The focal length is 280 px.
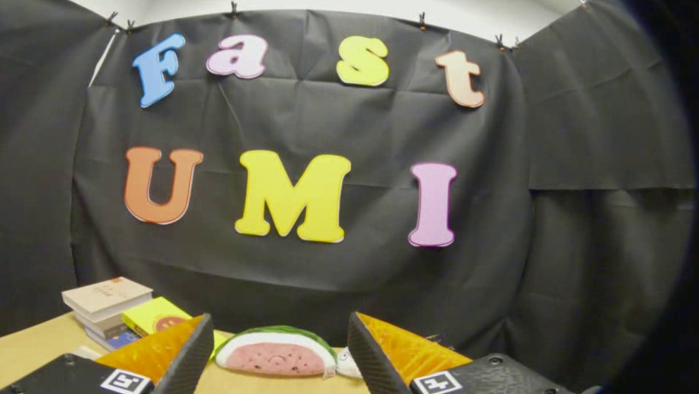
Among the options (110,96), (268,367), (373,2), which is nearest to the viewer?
(268,367)

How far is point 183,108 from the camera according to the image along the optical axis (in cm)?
85.2

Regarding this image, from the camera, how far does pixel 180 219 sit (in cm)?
81.1

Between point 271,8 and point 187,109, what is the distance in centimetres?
65.4

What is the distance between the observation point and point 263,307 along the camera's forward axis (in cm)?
80.4

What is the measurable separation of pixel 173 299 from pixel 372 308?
69.7 centimetres

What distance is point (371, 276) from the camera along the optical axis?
2.813ft

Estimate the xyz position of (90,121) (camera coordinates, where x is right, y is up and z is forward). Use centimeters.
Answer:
(-107.4, 38.7, 73.4)

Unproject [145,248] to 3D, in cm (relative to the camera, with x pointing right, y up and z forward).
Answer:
(-71.4, -22.0, 77.2)

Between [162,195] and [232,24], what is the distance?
2.917 ft

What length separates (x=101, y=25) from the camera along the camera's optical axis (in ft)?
2.092

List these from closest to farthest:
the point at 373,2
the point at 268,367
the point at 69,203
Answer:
the point at 268,367 < the point at 69,203 < the point at 373,2

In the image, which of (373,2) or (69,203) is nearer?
(69,203)

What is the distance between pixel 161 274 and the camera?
76.7cm

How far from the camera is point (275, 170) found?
866 millimetres

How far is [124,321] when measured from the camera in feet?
1.533

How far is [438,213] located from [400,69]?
2.006 feet

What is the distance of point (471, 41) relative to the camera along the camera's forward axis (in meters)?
0.957

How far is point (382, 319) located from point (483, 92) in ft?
3.407

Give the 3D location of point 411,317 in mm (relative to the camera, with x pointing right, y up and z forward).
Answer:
(240, -476, 869)

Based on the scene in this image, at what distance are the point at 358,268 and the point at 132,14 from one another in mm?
1875

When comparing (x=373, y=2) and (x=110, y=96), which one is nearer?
(x=110, y=96)

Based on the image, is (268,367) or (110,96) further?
(110,96)
